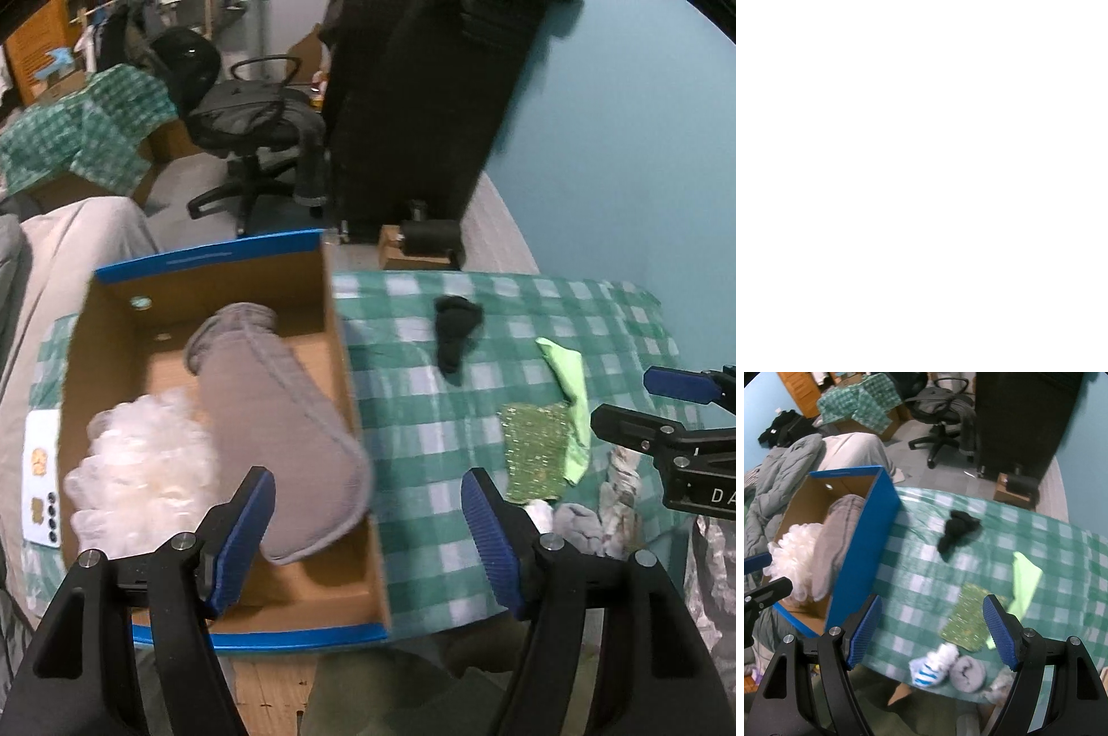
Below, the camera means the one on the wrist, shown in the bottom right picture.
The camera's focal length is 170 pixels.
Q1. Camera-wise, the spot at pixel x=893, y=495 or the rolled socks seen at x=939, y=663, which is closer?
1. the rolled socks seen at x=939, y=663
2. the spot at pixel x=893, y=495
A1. 1.

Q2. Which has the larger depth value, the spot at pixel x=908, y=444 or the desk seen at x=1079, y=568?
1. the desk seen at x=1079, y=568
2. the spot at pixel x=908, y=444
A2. 2.

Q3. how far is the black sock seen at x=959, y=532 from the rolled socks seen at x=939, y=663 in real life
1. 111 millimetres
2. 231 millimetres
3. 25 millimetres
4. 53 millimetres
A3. 2.

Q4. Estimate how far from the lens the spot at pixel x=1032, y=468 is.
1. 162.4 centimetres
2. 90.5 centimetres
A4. 2.

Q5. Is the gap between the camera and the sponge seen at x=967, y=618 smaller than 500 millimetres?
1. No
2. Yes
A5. 2.

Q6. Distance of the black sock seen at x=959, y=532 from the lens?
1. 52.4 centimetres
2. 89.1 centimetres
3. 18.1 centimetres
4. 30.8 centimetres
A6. 4.

